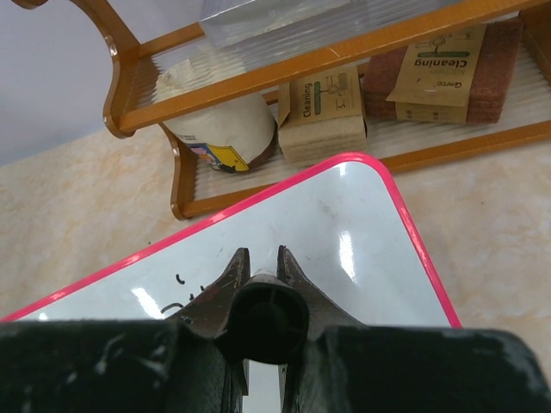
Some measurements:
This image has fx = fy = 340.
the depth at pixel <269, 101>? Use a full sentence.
The depth of pixel <269, 101> is 19.9 inches.
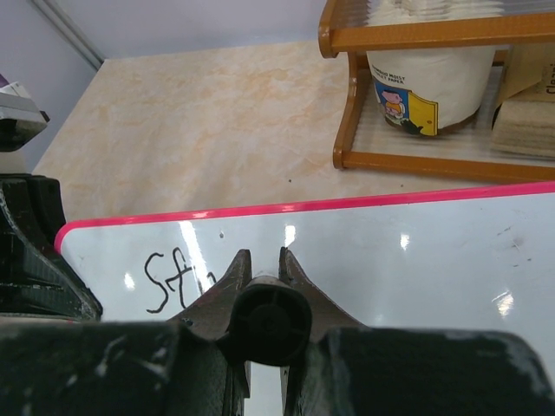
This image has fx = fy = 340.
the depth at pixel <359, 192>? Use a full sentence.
The depth of pixel <359, 192> is 16.4 inches.
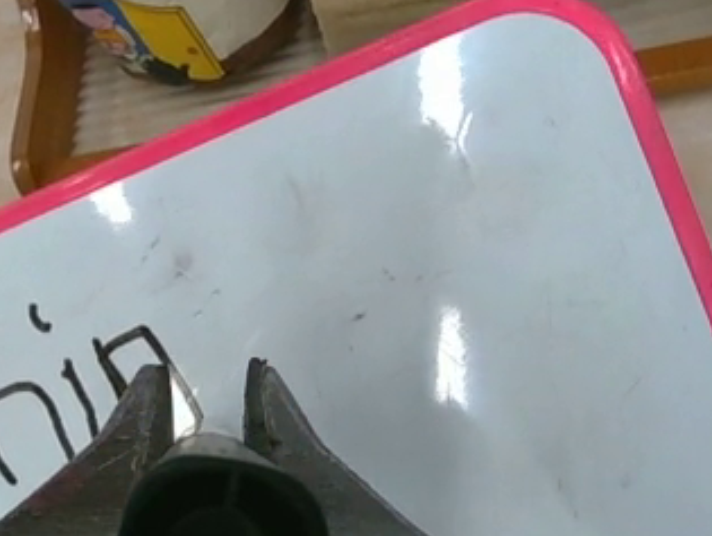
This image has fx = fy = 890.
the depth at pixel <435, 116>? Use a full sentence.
The depth of pixel <435, 116> is 8.2 inches.
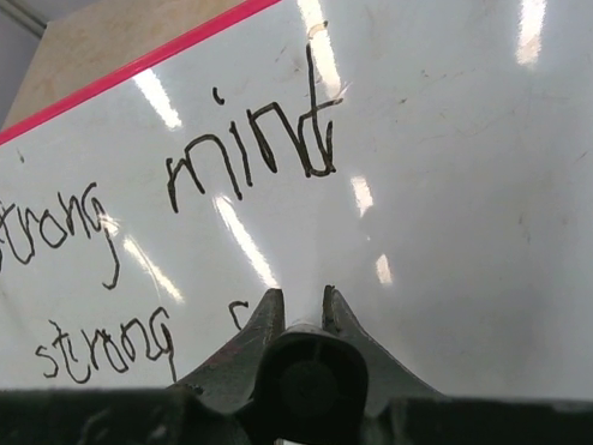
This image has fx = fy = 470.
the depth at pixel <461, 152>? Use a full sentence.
The depth of pixel <461, 152> is 6.4 inches.
